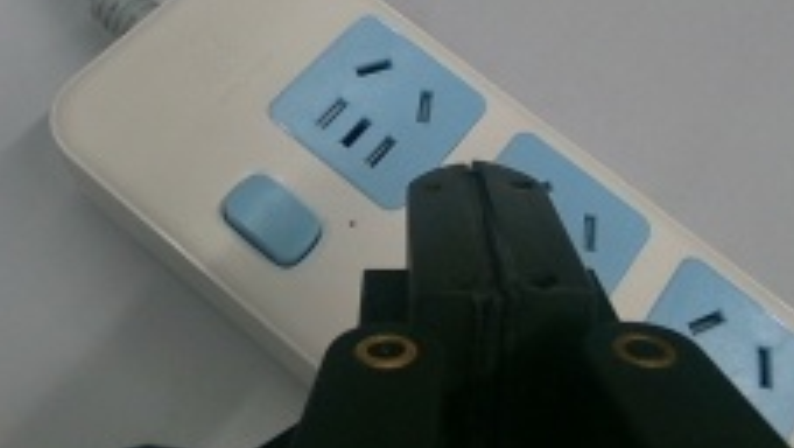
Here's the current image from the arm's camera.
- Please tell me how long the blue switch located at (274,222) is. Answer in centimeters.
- about 1.9 cm
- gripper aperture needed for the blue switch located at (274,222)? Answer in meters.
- about 0.012 m
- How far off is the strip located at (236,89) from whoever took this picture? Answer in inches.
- about 6.1 in
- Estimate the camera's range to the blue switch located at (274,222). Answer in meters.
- about 0.143 m
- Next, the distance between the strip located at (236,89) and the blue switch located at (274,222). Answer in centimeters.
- about 3.0 cm
